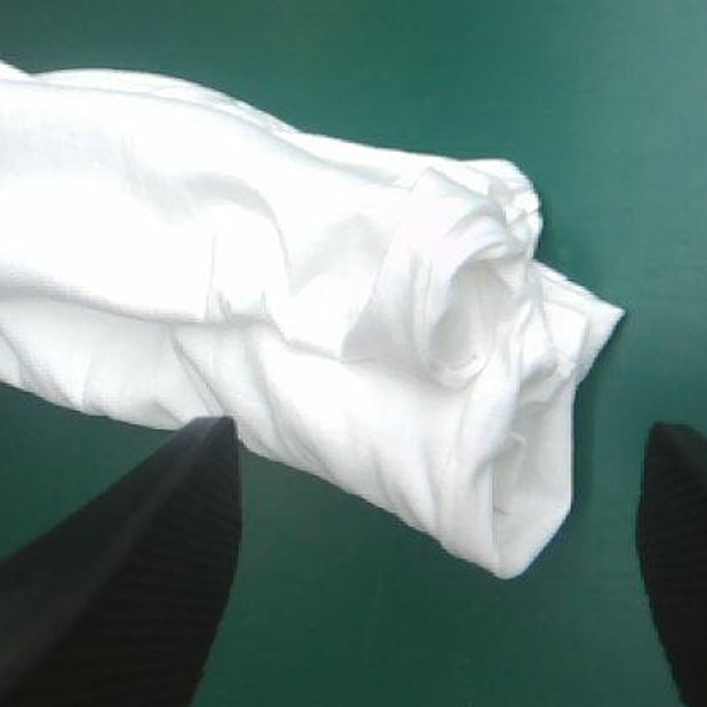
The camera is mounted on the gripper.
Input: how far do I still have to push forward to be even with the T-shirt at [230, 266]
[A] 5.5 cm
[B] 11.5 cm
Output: [B]
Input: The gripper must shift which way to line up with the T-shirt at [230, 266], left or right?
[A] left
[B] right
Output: [A]
